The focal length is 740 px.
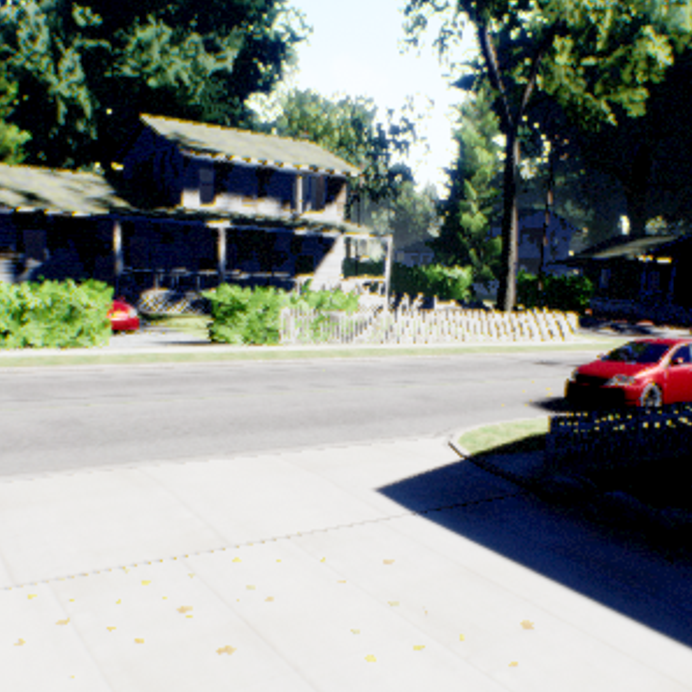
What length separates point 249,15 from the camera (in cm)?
5998

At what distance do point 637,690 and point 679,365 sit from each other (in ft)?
41.0

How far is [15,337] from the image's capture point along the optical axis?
70.2 ft

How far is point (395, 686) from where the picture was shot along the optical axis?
5.25 metres

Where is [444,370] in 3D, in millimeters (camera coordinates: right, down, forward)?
(3028, 861, 22409)

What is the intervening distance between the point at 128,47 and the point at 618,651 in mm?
55331

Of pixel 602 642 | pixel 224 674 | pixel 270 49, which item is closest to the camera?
pixel 224 674

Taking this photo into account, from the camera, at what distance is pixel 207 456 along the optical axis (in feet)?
37.3

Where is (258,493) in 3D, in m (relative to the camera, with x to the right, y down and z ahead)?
(-1.12, 1.97, 9.56)

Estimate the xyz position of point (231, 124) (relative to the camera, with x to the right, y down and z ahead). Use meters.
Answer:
(-8.41, -16.07, 59.02)

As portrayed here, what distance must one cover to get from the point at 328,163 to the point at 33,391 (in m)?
33.0

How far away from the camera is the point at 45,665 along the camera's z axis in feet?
17.7

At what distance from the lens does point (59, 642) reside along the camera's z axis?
18.9ft

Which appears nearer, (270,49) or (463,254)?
(270,49)

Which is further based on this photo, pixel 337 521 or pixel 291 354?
pixel 291 354

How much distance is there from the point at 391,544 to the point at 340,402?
8255mm

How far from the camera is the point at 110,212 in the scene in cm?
3638

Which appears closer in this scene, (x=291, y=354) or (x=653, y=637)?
(x=653, y=637)

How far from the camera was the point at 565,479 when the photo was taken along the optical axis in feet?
32.4

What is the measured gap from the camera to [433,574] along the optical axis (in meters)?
7.31

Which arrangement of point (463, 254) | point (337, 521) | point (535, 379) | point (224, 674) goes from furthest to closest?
point (463, 254) > point (535, 379) > point (337, 521) > point (224, 674)

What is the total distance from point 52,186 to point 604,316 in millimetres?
38309

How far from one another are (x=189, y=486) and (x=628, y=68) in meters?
28.1
